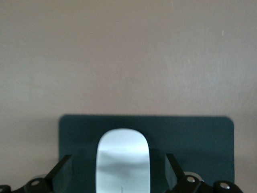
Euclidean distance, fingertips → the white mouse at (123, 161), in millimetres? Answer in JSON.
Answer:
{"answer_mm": 6}
